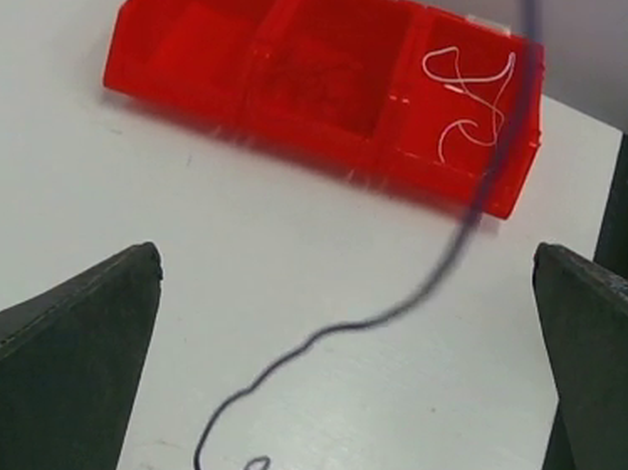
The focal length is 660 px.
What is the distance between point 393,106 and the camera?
1.734 ft

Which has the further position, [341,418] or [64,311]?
[341,418]

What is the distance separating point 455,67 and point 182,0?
0.275 meters

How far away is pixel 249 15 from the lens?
65.7cm

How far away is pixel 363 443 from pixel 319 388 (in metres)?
0.047

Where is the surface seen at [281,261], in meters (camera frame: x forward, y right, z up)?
(0.518, -0.025, -0.020)

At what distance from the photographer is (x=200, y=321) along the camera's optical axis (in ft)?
1.575

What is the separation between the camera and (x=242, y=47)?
643 mm

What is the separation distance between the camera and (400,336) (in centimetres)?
49.8

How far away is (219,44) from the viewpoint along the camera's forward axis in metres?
0.639

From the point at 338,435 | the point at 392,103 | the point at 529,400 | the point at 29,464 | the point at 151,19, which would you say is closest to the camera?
the point at 29,464

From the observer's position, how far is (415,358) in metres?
0.490

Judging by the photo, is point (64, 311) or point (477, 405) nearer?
point (64, 311)

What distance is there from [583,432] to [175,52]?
0.575 m

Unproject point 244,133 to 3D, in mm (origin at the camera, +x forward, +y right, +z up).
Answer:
(584, -61, 90)

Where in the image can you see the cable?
(482,198)

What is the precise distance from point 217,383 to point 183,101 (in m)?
0.238

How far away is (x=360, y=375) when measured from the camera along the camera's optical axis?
1.562 feet
